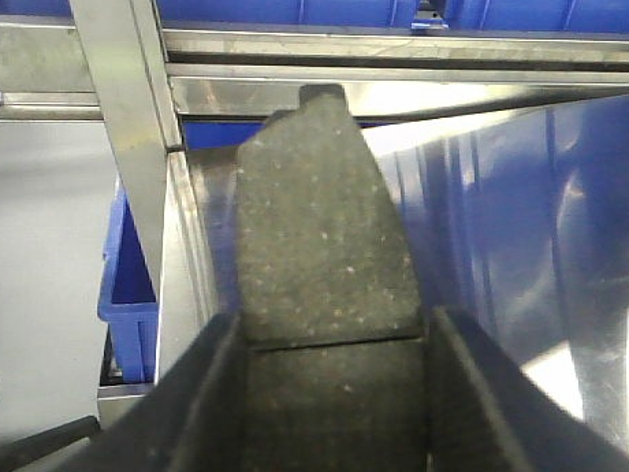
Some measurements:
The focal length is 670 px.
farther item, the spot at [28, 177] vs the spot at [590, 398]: spot at [28, 177]
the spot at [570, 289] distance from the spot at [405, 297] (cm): 40
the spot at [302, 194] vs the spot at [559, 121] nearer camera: spot at [302, 194]
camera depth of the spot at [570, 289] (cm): 48
